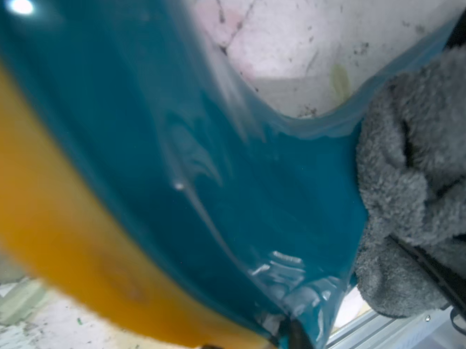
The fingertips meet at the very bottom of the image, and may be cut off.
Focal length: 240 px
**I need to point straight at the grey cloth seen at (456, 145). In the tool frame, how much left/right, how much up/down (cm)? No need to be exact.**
Right 7 cm / up 7 cm.

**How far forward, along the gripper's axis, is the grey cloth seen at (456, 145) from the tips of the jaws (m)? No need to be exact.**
About 0.02 m.

